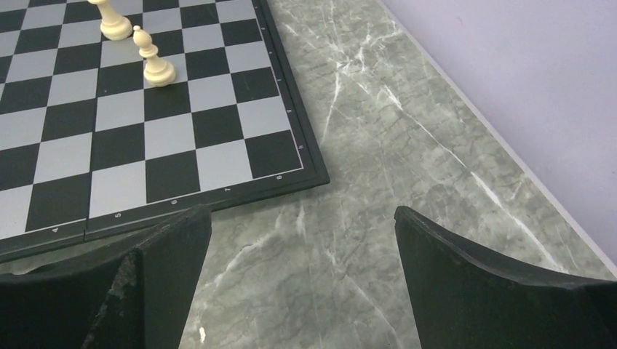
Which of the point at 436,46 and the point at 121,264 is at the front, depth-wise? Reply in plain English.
That would be the point at 121,264.
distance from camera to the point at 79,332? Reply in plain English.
Around 67 millimeters.
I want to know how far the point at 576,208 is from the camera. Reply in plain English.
Close to 245 millimeters.
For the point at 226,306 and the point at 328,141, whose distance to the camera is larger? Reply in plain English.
It's the point at 328,141.
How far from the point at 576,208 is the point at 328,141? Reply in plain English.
Straight line: 202 millimeters.
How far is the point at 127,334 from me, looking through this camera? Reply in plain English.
I'd say 84 millimeters.
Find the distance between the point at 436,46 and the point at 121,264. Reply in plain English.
Somewhere around 347 millimeters.
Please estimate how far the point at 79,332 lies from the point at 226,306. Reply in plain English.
About 136 millimeters.
